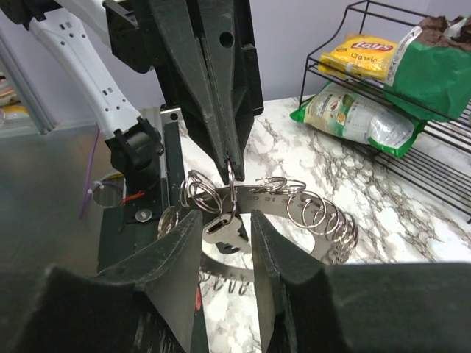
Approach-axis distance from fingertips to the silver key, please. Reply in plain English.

The approach-axis offset between the TCP and the silver key is 0.3 inches.

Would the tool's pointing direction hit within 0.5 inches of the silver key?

No.

